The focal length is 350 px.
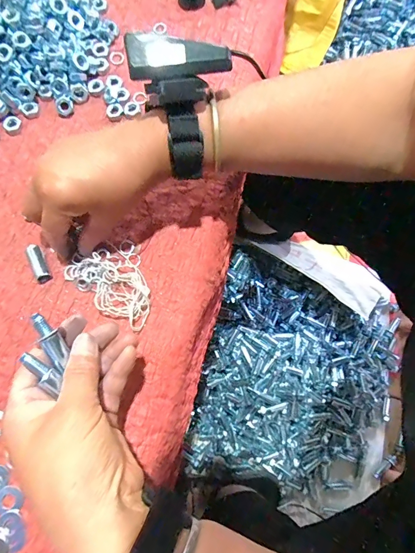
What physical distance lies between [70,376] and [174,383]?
10.6 centimetres

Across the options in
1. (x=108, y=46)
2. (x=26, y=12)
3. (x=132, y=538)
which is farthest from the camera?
(x=108, y=46)

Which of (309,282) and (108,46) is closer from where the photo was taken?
(108,46)

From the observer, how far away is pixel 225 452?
691 mm

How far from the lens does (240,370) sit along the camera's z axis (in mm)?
651

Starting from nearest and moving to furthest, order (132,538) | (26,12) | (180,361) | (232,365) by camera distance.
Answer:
1. (132,538)
2. (180,361)
3. (26,12)
4. (232,365)

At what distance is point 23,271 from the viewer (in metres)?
0.324

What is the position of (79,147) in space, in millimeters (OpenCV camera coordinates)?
(-94, -95, 258)

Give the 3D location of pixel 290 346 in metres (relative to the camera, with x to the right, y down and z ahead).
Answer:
(0.156, 0.130, 0.657)

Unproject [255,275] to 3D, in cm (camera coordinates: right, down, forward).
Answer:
(10.1, -0.1, 73.3)

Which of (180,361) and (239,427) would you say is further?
(239,427)

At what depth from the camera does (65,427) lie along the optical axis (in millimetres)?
200

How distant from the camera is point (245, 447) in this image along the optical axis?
696 millimetres

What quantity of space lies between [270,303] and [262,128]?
47.3 cm

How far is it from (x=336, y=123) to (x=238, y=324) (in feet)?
1.503

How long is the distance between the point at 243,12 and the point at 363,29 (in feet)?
2.128

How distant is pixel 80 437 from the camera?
0.643 feet

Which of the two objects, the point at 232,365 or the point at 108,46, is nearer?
the point at 108,46

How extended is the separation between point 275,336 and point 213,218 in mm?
389

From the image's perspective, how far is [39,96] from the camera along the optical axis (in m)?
0.366

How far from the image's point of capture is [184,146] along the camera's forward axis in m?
0.256

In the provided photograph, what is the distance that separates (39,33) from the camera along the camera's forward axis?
34.8 cm

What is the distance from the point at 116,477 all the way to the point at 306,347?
0.522 m
